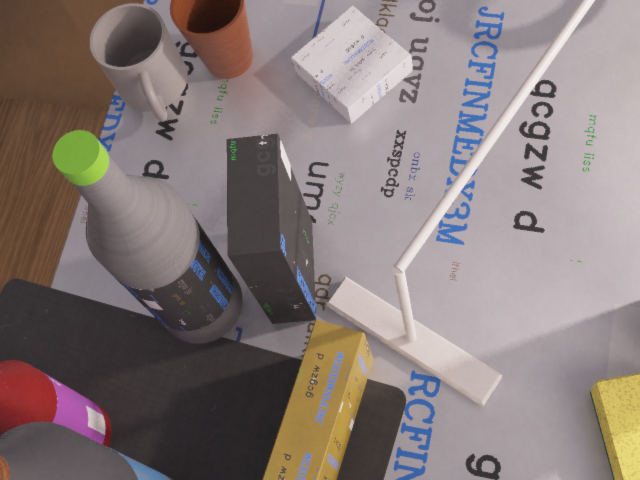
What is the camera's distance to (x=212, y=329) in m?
0.823

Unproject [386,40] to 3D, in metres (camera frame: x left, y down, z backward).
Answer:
(-0.063, -0.189, -0.904)

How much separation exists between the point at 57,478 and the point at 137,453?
0.272 m

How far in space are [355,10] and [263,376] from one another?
363 mm

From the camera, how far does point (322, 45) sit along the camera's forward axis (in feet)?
2.994

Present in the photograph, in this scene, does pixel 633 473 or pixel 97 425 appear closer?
pixel 633 473

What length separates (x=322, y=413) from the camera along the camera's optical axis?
28.56 inches

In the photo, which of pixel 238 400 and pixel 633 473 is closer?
pixel 633 473

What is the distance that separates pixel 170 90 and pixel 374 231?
0.248 metres

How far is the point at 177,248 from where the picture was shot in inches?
26.78

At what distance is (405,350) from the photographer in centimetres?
80.7

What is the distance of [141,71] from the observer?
0.882 m

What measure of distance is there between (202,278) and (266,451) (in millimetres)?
167

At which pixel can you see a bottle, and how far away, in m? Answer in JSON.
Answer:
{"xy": [151, 243], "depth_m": 0.663}

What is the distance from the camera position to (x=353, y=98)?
0.886 meters

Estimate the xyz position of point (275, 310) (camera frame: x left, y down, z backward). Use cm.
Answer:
(3.8, 6.0, -80.9)

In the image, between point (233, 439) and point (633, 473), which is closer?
point (633, 473)

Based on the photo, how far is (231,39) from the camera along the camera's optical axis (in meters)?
0.880

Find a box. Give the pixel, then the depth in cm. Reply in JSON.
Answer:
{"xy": [270, 229], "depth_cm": 68.9}
